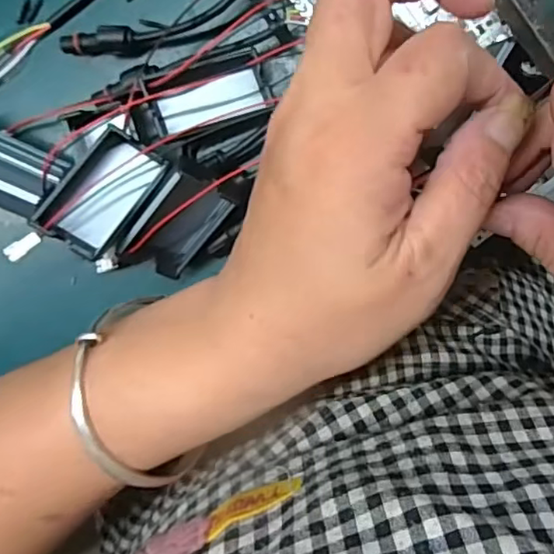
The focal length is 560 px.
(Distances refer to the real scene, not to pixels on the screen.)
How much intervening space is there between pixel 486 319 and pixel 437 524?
0.15 metres

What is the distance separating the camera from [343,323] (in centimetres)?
16.0

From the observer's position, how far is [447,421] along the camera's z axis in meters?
0.22

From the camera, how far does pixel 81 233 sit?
27.7 centimetres

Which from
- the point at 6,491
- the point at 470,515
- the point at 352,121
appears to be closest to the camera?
the point at 352,121

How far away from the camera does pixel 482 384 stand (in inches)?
9.84

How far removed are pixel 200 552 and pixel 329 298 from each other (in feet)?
0.35

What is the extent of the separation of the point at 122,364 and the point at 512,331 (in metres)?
0.21

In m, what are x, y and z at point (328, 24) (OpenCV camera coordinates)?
(0.016, -0.070, 0.149)

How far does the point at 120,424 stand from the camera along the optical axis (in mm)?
200

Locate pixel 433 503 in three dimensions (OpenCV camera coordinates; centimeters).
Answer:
(5.4, 7.3, 18.2)

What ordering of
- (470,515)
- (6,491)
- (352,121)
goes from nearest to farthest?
(352,121) < (470,515) < (6,491)

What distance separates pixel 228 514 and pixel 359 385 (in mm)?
104

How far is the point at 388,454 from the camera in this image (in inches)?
8.48

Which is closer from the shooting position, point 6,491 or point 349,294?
point 349,294

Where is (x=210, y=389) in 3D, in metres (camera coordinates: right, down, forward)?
(-0.015, 0.033, 0.187)

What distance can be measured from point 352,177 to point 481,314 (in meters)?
0.20

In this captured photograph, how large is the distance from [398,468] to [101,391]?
10.2cm

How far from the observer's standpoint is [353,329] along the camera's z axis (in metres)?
0.16

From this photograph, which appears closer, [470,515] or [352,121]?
[352,121]

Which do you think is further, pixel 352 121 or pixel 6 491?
pixel 6 491

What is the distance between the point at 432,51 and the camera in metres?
0.14

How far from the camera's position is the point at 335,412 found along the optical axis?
0.869 ft
